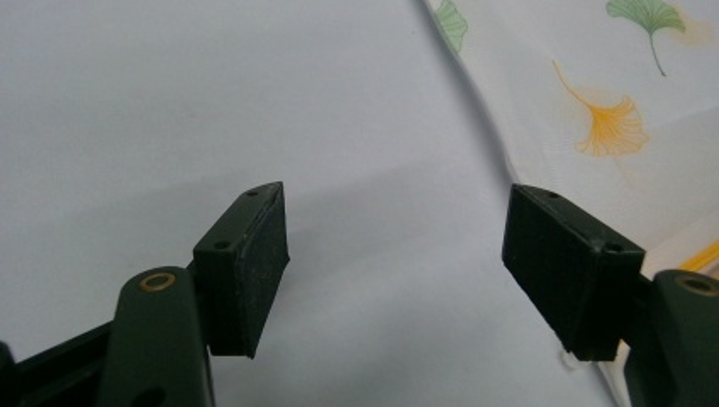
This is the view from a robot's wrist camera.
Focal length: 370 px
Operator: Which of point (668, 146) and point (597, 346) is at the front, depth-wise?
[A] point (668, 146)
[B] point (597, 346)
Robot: [B]
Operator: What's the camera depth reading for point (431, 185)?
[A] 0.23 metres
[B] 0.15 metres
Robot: [B]
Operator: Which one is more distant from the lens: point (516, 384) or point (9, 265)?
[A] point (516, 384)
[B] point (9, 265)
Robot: [A]
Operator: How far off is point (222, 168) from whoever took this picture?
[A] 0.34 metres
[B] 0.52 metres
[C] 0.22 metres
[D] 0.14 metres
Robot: [D]
